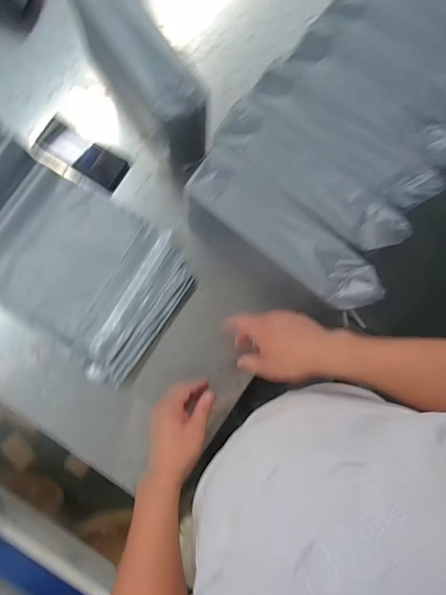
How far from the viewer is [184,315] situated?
0.656 meters

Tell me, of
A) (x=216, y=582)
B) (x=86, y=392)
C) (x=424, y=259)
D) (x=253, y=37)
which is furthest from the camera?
(x=424, y=259)

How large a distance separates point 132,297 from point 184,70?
36.4 cm

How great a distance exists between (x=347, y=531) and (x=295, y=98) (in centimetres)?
60.3

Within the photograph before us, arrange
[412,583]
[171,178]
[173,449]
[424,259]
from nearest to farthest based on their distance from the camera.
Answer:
[412,583] < [173,449] < [171,178] < [424,259]

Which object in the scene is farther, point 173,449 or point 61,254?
point 61,254

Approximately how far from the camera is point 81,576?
73.4 centimetres

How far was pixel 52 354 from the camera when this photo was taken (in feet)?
2.048

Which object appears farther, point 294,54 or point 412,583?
point 294,54

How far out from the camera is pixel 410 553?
0.195m

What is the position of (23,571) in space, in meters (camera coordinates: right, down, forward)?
(-0.385, 0.526, 0.675)

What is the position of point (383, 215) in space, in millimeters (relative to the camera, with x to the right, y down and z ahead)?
(233, -117, 582)

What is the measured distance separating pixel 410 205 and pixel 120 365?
51.6 centimetres

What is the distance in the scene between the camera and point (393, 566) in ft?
0.634

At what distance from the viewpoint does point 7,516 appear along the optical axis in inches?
28.27

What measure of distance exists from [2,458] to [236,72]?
1429 mm

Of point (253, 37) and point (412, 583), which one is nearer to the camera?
point (412, 583)

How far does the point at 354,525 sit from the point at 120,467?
0.483m

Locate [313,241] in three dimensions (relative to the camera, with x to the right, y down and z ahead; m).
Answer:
(0.130, -0.079, 0.570)

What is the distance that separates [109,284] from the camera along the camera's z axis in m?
0.648

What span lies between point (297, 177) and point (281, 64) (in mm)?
185

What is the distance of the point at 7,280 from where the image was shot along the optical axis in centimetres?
63.2

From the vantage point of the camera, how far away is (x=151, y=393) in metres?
0.633
